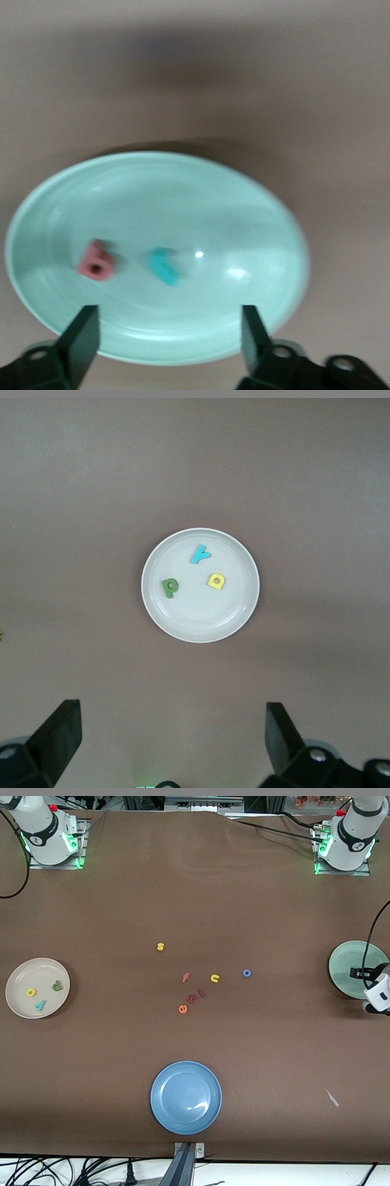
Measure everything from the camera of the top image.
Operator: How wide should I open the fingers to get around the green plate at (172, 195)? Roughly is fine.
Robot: Something like 22 cm.
